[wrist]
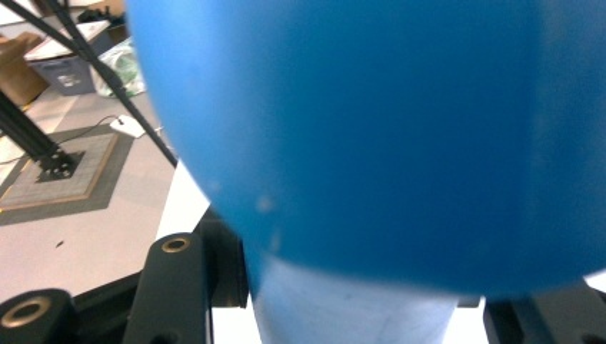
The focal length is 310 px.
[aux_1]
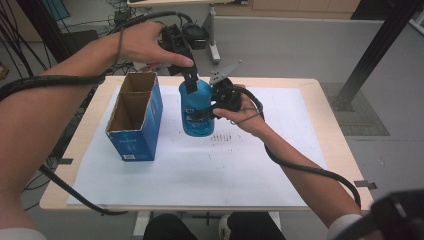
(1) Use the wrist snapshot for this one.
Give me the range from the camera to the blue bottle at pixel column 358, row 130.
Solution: approx. 0.041 meters
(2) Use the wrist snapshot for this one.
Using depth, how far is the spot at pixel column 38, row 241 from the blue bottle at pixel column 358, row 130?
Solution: approx. 1.604 meters
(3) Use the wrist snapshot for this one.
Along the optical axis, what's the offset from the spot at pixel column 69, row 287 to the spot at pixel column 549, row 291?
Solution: approx. -1.002 meters
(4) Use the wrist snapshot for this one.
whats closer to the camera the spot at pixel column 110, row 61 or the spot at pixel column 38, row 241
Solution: the spot at pixel column 38, row 241
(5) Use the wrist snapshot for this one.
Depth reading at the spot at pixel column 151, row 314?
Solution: approx. 0.056 meters
